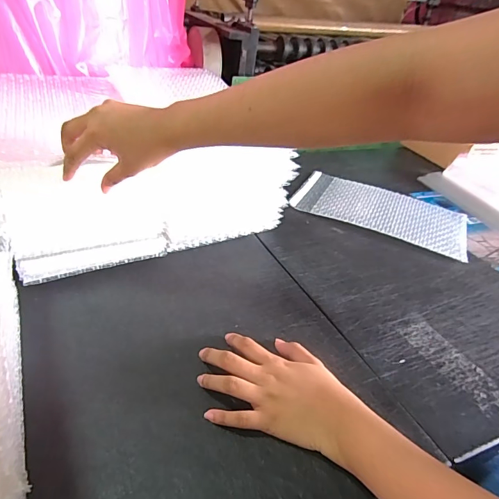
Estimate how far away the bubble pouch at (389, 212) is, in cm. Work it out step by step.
Endpoints: (300, 187), (467, 240)
Physical size ≈ 32.6 cm
Size in the image = sqrt((467 - 300)^2 + (240 - 187)^2) = 175 px
Focal length ≈ 390 px
Distance = focal length * physical size / size in the image = 390 * 32.6 / 175 = 72.7 cm
